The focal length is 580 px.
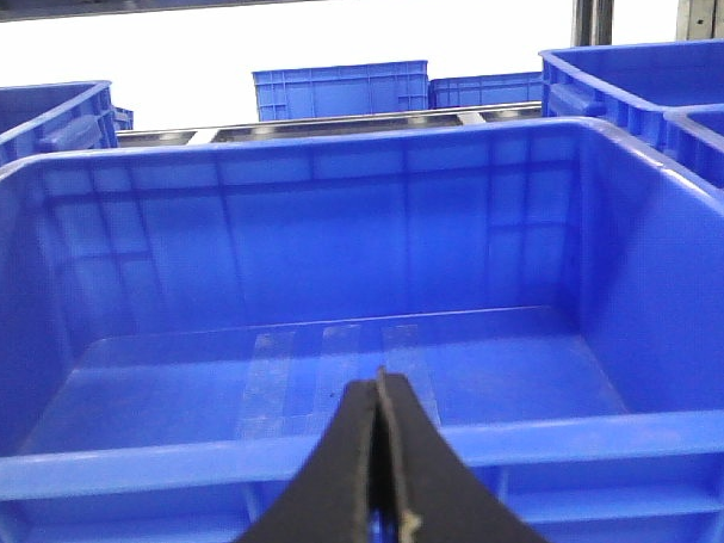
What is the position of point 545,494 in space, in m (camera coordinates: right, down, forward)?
(0.055, 0.067, 0.176)

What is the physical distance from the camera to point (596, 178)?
40.1 centimetres

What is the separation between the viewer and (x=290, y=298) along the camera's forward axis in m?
0.48

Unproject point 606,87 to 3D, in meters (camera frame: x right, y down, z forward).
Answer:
(0.217, -0.163, 0.515)

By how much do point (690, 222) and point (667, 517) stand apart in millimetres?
168

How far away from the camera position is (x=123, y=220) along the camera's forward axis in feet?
1.47

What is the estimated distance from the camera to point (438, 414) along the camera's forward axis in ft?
1.26

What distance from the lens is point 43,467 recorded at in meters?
0.16

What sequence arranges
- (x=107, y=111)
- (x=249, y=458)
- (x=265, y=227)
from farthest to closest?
(x=107, y=111)
(x=265, y=227)
(x=249, y=458)

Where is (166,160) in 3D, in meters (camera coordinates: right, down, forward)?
(-0.141, -0.080, 0.426)

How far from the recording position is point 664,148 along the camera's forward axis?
42.8cm

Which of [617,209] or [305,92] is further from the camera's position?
[305,92]

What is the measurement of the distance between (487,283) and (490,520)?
0.42 meters

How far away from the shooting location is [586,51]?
697 millimetres

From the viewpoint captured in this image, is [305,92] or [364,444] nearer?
[364,444]

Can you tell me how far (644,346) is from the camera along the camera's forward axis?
0.35m

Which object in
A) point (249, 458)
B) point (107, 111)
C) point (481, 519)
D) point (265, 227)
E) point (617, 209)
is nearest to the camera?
point (481, 519)

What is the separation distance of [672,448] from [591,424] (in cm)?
2.0

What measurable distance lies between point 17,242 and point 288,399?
211mm

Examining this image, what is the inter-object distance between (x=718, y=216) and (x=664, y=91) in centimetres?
52.6

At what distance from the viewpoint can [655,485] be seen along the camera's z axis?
17.6cm

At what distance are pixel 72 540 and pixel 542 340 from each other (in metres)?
0.35

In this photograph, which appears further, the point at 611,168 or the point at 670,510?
the point at 611,168
